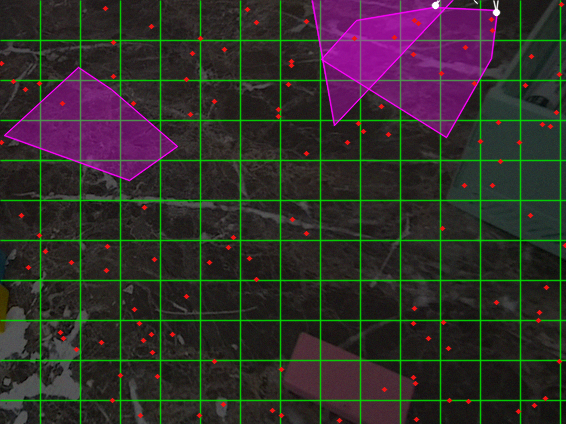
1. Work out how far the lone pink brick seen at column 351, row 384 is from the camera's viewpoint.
around 0.269 m
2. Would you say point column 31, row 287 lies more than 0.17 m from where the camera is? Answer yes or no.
yes
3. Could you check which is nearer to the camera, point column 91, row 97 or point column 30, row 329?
point column 30, row 329
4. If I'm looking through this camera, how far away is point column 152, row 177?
around 0.362 m
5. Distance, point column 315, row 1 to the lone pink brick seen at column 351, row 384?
around 0.324 m
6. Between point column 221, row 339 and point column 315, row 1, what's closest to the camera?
point column 221, row 339
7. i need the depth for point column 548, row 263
around 0.320 m
